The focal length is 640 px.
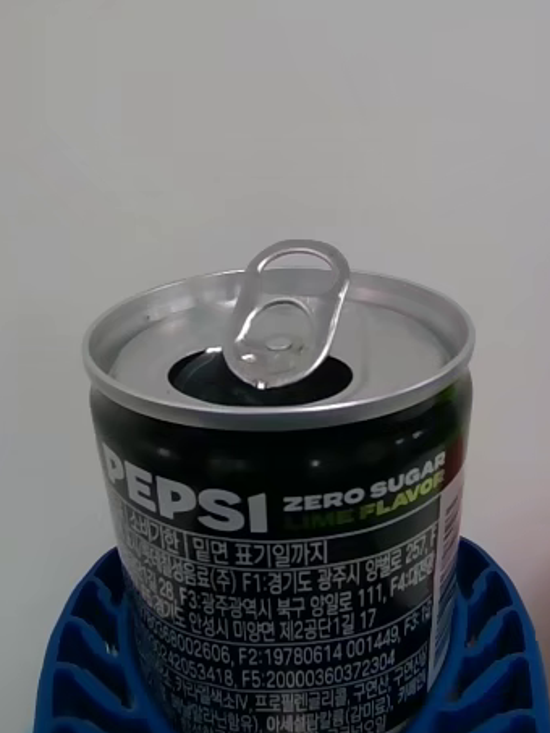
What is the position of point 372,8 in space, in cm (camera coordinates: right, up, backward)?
(3.9, 14.4, -24.7)

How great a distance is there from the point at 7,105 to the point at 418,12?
169mm

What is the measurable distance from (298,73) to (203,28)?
41mm

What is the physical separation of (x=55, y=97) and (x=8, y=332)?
0.10 metres

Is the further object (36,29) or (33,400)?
(33,400)

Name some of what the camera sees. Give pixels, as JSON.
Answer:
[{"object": "can", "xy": [280, 525]}]

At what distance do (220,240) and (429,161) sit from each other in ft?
0.32

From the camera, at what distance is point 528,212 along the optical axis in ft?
0.93

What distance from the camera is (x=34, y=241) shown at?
0.863 ft

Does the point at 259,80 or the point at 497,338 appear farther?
the point at 497,338

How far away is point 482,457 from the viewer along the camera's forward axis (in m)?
0.33

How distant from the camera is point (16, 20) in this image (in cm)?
23.9

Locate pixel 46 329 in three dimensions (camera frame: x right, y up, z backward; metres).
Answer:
(-0.097, 0.016, -0.273)

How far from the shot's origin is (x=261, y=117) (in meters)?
0.25

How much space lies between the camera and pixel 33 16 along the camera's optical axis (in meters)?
0.24

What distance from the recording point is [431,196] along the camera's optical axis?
27.3 cm

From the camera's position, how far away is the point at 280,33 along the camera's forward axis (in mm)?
246

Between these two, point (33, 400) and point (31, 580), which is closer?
point (33, 400)
